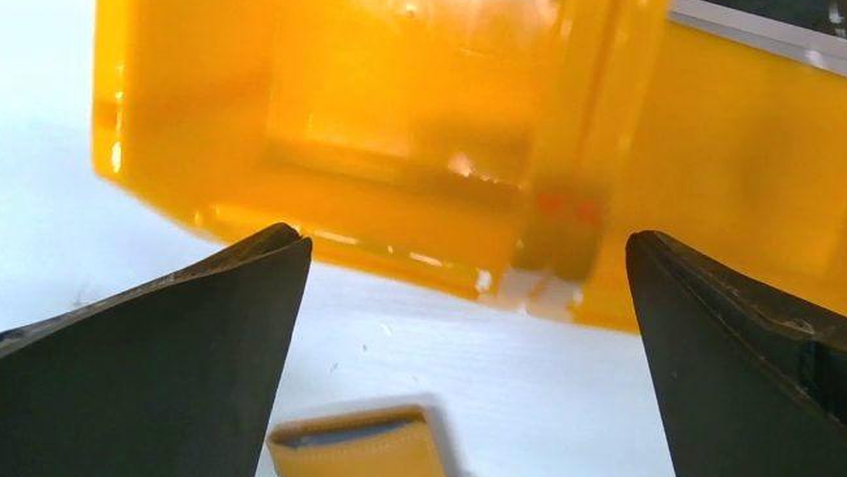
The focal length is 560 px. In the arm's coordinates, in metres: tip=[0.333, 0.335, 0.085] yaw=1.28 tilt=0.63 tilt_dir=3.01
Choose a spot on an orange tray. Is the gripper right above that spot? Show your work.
Orange tray: at (189, 56)
Where the gripper would land: (487, 177)
Offset right in the image ≈ -0.085 m
Offset up in the image ≈ 0.046 m
Image right, in the arm's axes = (cos(yaw), sin(yaw)) = (cos(1.28), sin(1.28)) = (0.287, 0.958)
Image up, in the arm's axes = (-sin(yaw), cos(yaw)) = (-0.958, 0.287)
Move = offset right · image right + offset up · image up = -0.085 · (0.287, 0.958) + 0.046 · (-0.958, 0.287) = (-0.068, -0.068) m
Target = tip + move = (0.333, 0.335) + (-0.068, -0.068) = (0.265, 0.267) m
Distance to move = √((-0.068)² + (-0.068)²) = 0.096 m
Lined up (within 0.02 m)? 0.096 ≥ 0.02, so no
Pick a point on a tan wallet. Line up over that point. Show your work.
Tan wallet: at (356, 454)
Where the gripper would land: (487, 177)
Offset right in the image ≈ -0.052 m
Offset up in the image ≈ -0.121 m
Image right, in the arm's axes = (cos(yaw), sin(yaw)) = (cos(1.28), sin(1.28)) = (0.287, 0.958)
Image up, in the arm's axes = (-sin(yaw), cos(yaw)) = (-0.958, 0.287)
Move = offset right · image right + offset up · image up = -0.052 · (0.287, 0.958) + (-0.121) · (-0.958, 0.287) = (0.101, -0.085) m
Target = tip + move = (0.333, 0.335) + (0.101, -0.085) = (0.434, 0.250) m
Distance to move = √(0.101² + (-0.085)²) = 0.132 m
Lined up before moving (within 0.02 m)? 0.132 ≥ 0.02, so no
